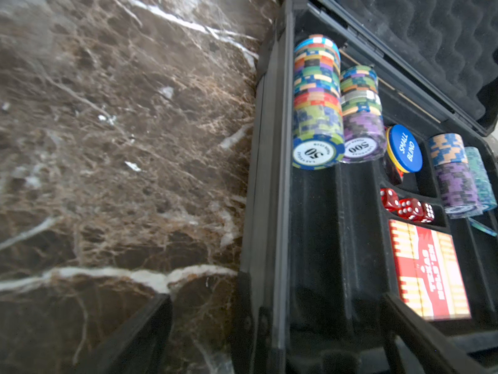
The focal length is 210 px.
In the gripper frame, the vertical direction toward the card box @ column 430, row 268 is down.
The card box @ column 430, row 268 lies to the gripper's right.
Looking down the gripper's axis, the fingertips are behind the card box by 0.059 meters.
